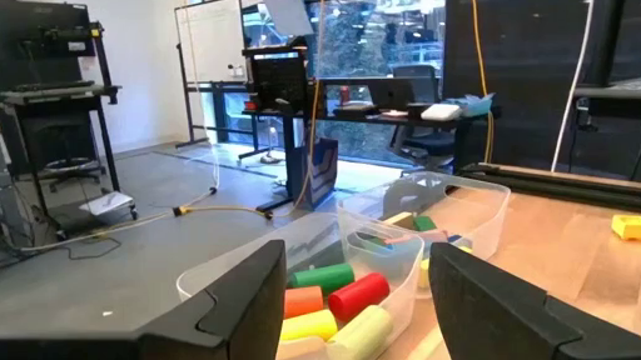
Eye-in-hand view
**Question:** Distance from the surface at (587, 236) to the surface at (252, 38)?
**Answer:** 405.5 centimeters

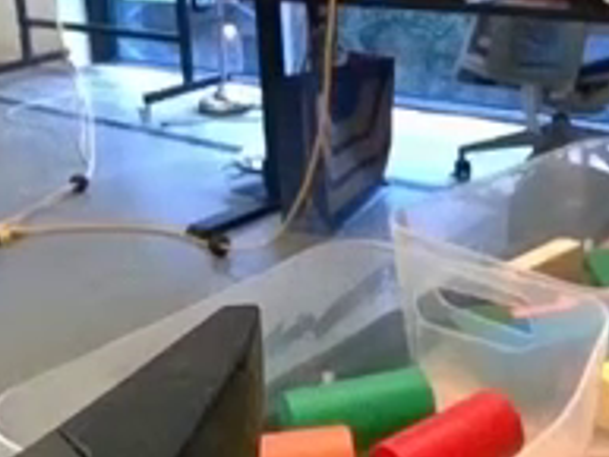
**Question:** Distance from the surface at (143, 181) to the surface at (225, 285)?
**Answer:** 98.1 centimeters

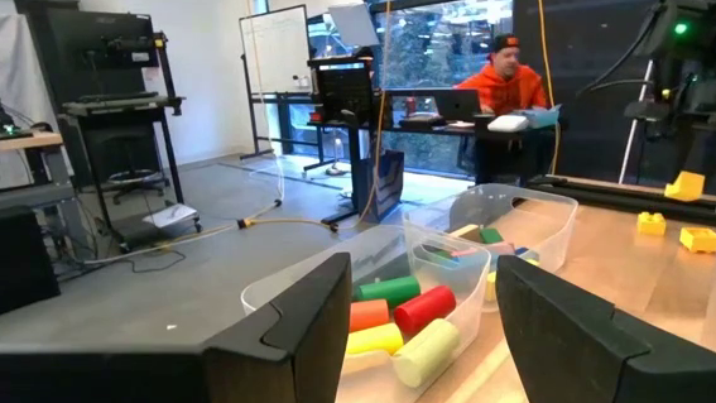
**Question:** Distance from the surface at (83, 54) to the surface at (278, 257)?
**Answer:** 158.9 centimeters

